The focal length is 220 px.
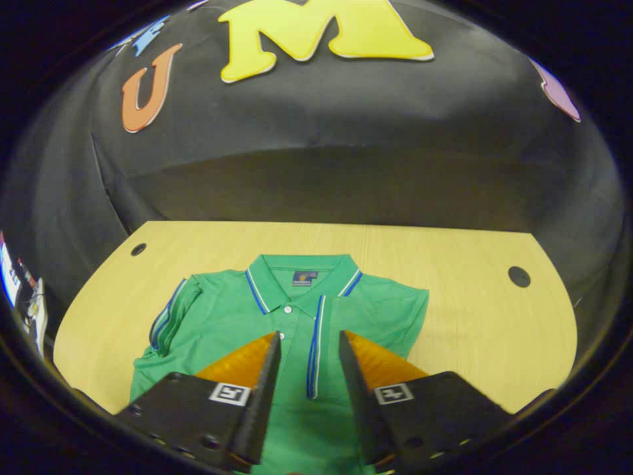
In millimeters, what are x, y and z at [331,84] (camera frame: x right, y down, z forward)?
(23, -240, 218)

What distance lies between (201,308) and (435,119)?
45.6 cm

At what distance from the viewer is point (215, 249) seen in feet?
1.283

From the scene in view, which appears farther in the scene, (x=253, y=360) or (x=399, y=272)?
(x=399, y=272)

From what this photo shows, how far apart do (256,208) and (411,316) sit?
36.5 cm

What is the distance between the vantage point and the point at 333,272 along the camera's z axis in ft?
1.013

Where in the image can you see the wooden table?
(481, 316)

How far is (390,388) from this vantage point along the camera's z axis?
0.060 m

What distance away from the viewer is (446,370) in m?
0.158

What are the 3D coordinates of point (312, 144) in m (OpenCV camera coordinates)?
(-0.006, -0.160, 0.292)

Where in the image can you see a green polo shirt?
(217,316)

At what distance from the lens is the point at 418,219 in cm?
36.9

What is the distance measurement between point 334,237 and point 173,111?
0.464 meters

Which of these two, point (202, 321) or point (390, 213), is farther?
point (390, 213)

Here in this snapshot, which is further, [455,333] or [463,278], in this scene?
[463,278]

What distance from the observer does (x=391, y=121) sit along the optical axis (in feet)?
0.775

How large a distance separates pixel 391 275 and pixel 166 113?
1.896 feet

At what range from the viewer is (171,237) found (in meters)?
0.449

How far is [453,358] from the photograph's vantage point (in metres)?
0.168
